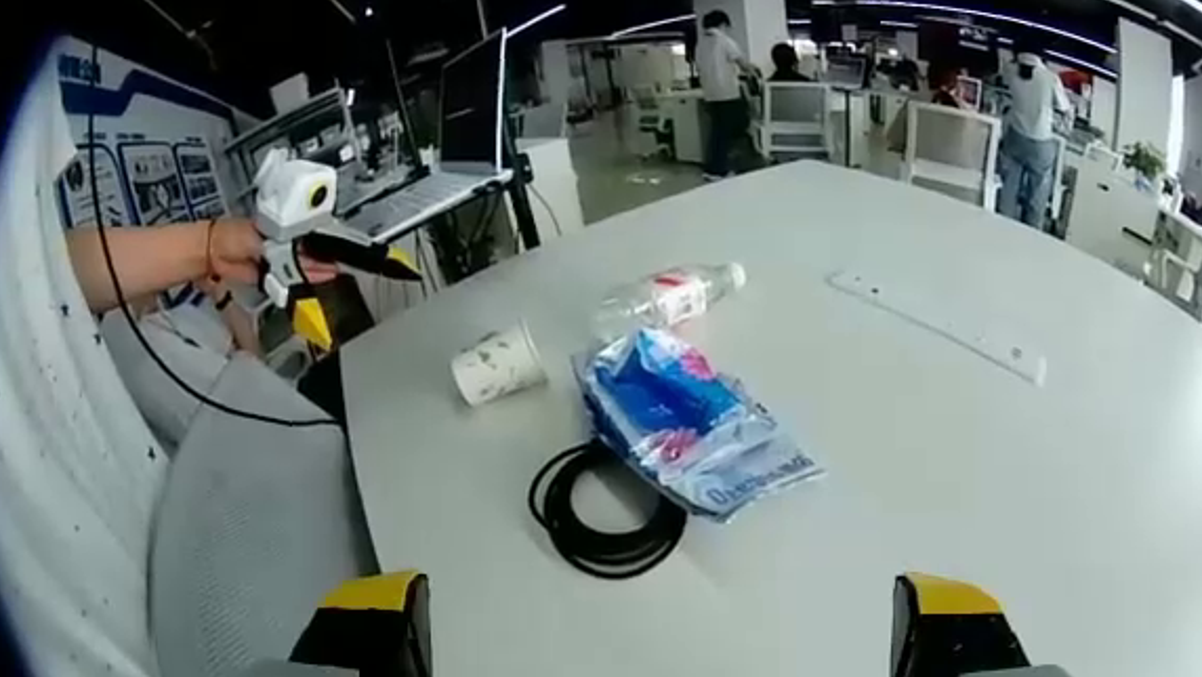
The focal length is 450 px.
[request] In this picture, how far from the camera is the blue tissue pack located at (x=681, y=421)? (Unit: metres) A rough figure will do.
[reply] 0.30 m
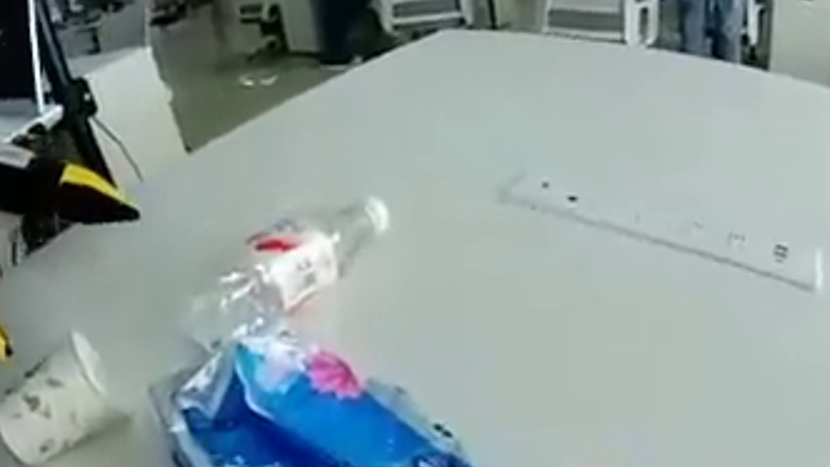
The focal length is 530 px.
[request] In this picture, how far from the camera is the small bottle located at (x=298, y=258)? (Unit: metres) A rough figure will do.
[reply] 0.37 m
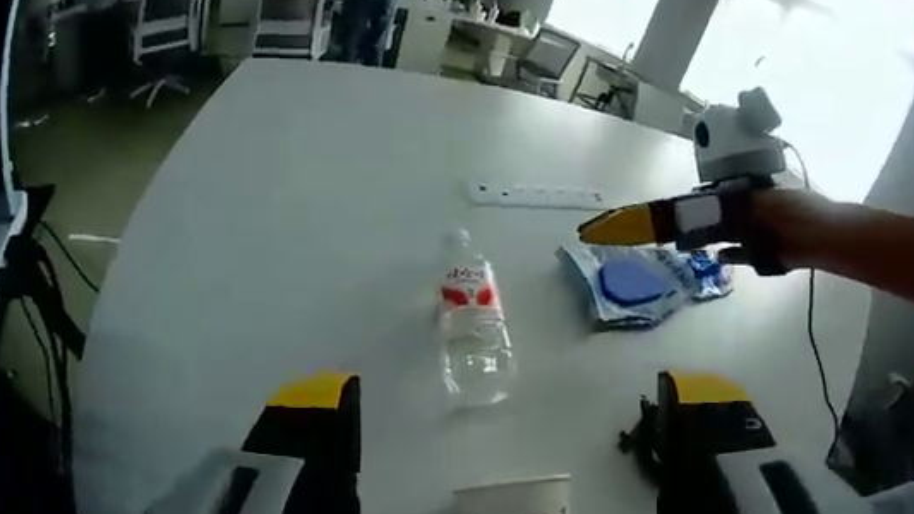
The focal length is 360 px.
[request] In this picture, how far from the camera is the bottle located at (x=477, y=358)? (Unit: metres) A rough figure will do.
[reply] 0.26 m
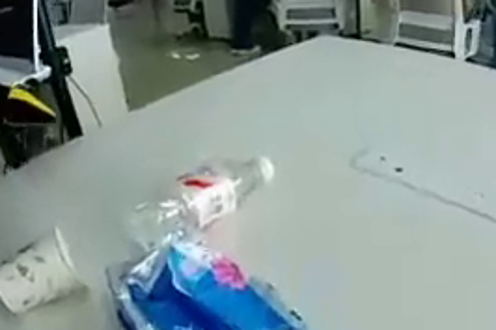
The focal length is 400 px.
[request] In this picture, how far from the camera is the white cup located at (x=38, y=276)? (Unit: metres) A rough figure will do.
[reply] 0.33 m
